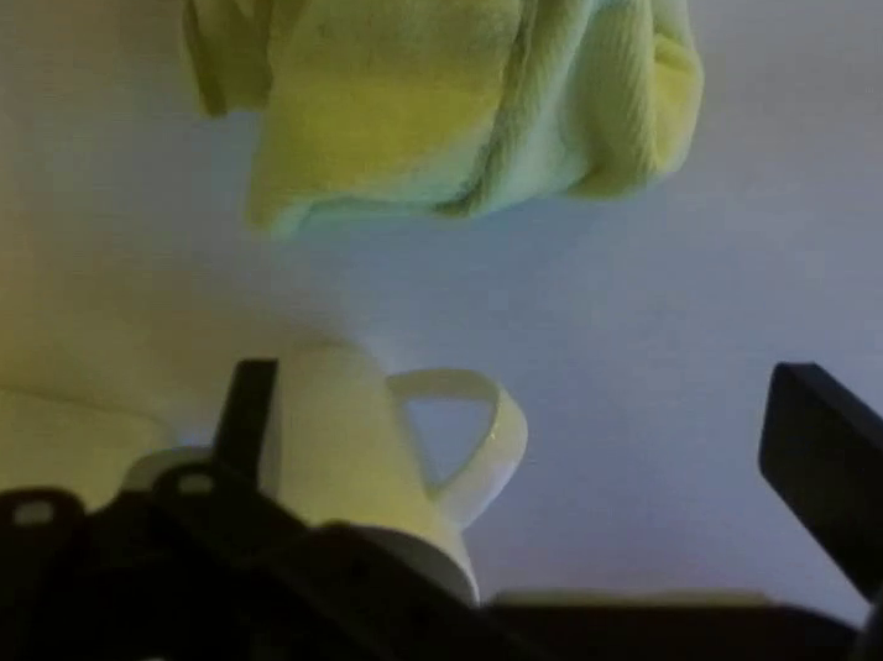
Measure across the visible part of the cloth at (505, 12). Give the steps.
True size ≈ 15.7 cm
Endpoints: (184, 25), (685, 6)
Size in pixels = √((685 - 184)² + (25 - 6)²) = 501 px
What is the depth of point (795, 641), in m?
0.090
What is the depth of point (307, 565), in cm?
9.2
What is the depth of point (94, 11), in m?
0.289
